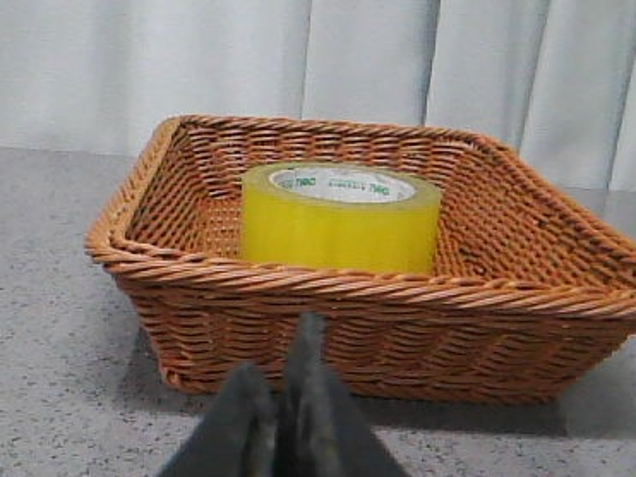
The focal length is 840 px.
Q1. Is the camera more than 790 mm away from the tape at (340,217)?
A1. Nope

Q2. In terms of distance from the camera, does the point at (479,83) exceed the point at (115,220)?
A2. Yep

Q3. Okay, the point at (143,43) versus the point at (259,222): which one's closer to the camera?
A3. point at (259,222)

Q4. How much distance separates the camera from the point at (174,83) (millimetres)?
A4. 765

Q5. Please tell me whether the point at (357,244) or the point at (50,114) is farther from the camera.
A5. point at (50,114)

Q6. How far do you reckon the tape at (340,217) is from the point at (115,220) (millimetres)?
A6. 116

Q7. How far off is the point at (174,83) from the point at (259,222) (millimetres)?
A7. 366

